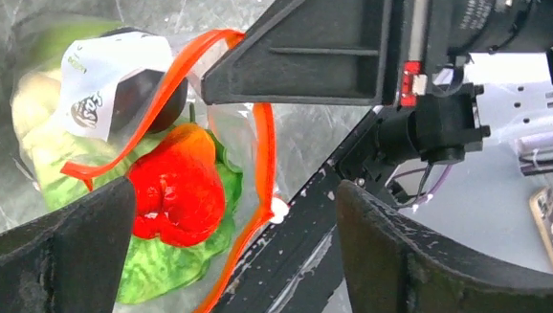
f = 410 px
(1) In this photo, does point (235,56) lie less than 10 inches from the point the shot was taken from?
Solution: Yes
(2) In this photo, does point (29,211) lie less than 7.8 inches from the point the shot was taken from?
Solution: No
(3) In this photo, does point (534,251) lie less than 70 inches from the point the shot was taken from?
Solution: Yes
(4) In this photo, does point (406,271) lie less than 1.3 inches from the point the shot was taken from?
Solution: No
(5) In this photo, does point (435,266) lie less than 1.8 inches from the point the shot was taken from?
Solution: No
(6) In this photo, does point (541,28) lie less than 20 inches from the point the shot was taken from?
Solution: Yes
